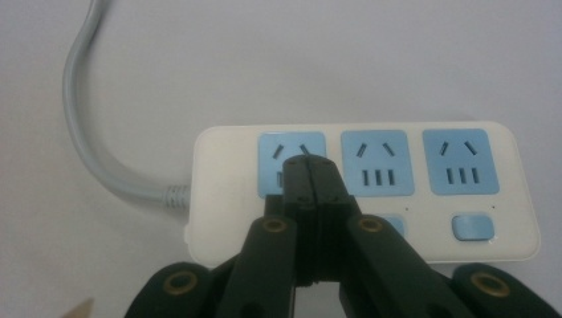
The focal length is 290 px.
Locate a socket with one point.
<275, 164>
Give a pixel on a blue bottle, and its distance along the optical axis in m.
No blue bottle in this image
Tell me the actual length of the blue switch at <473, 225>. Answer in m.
0.019m
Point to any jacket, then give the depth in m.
No jacket in this image
